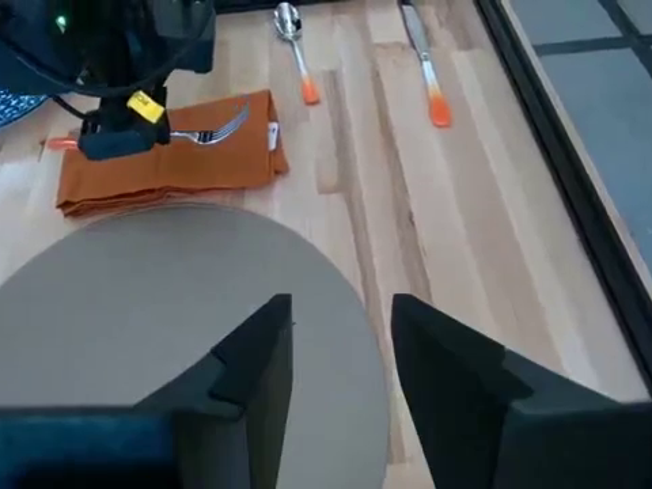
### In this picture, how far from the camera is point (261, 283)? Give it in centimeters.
Roughly 39.1 cm

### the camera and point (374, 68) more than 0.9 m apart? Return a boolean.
False

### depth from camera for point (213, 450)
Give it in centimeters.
Roughly 4.0 cm

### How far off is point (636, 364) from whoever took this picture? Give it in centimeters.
Roughly 35.1 cm

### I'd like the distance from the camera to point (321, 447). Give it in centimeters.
Roughly 32.4 cm

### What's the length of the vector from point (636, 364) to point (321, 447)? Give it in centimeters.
Roughly 24.9 cm

